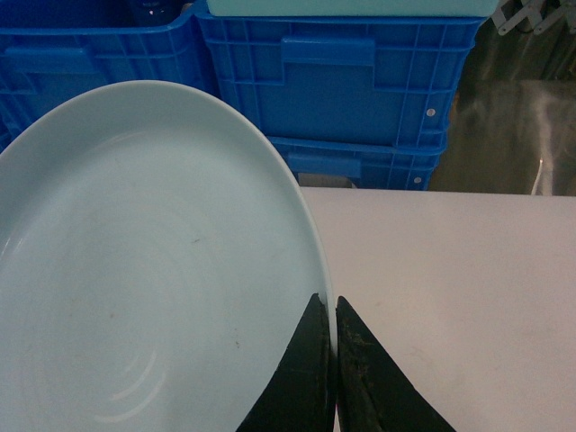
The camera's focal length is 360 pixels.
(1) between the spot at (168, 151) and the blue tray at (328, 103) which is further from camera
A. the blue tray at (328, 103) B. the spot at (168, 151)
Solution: A
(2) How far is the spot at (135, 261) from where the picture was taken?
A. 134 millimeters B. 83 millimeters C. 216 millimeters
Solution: A
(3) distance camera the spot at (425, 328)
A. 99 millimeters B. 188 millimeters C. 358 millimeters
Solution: C
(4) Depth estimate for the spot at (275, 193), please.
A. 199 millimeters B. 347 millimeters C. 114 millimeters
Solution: C
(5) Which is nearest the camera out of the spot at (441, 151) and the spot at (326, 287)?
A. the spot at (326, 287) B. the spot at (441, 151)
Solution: A
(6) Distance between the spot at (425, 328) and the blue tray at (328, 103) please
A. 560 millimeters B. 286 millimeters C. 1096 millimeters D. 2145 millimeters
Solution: B
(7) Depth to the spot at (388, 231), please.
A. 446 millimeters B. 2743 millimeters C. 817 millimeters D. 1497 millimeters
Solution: A
